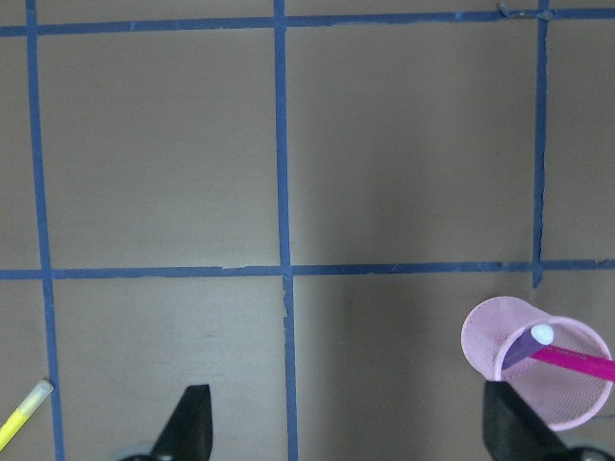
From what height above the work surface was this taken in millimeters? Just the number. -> 432
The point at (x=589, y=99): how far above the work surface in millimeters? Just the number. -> 0
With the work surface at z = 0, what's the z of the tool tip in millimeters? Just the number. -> 276
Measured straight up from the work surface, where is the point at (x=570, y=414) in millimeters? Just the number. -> 90
